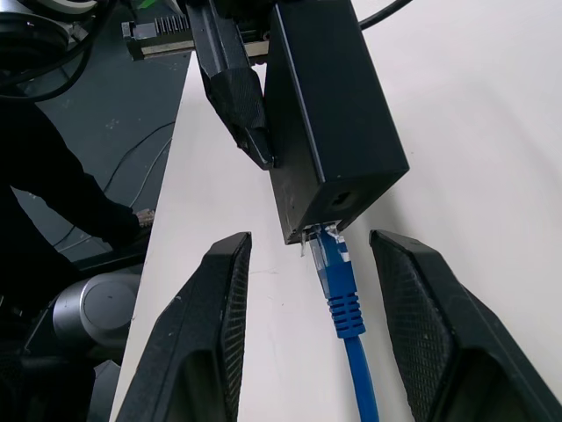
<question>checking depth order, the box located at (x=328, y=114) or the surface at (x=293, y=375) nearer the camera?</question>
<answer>The box located at (x=328, y=114).</answer>
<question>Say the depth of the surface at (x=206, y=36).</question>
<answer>11.6 centimeters.</answer>
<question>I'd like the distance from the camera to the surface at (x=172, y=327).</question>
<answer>6.3 centimeters.</answer>
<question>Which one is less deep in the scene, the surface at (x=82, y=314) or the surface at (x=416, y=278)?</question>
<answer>The surface at (x=416, y=278).</answer>
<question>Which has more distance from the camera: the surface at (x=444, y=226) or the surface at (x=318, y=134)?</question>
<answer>The surface at (x=444, y=226).</answer>
